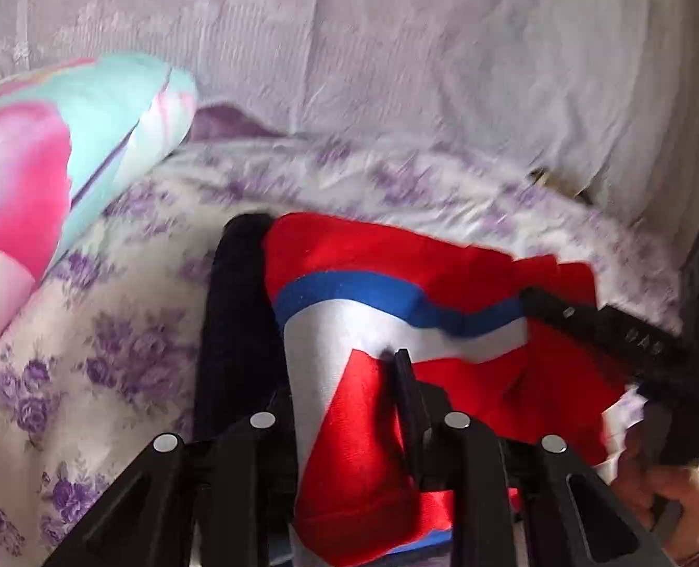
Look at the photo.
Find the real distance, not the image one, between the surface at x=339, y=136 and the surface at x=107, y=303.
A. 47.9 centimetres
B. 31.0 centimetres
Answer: B
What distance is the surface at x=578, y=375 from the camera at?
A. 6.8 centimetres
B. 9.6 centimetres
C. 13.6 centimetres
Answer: C
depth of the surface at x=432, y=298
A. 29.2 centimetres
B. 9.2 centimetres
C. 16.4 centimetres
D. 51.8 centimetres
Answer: C
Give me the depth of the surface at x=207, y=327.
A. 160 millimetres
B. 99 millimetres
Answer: A
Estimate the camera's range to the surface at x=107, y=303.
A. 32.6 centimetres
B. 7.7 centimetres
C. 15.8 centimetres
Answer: C
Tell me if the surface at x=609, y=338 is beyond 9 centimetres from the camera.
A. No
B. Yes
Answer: B
